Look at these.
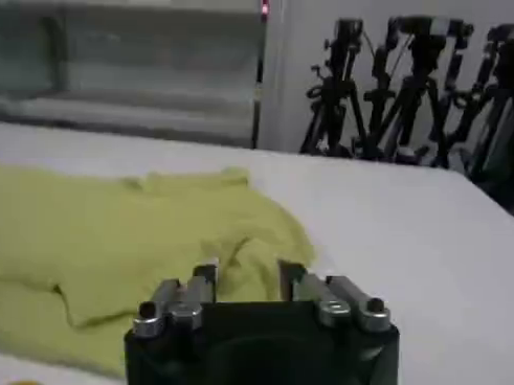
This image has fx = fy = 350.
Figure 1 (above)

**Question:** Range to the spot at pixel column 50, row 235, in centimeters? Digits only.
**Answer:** 35.5

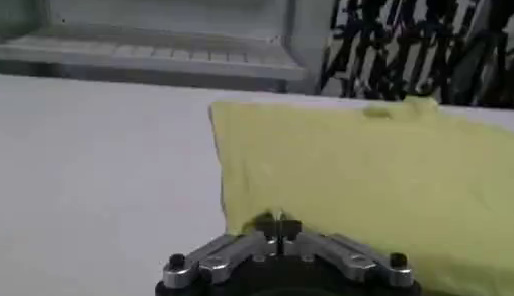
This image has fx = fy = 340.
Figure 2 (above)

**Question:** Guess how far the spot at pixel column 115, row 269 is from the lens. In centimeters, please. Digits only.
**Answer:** 22.9

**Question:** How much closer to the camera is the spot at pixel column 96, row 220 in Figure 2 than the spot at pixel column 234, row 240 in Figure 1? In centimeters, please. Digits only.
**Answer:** 9.6

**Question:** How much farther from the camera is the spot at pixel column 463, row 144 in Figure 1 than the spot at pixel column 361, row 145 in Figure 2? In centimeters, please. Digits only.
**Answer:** 93.6

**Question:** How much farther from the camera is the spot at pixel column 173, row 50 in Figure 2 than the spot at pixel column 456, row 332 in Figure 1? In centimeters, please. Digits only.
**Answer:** 80.3

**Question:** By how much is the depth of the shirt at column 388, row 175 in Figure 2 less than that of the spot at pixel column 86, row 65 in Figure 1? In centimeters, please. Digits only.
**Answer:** 110.6

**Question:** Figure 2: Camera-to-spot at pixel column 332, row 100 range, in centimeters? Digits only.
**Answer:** 62.3

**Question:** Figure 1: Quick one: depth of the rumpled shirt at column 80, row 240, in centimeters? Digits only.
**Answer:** 35.0

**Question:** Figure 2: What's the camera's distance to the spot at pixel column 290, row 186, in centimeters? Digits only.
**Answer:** 34.5

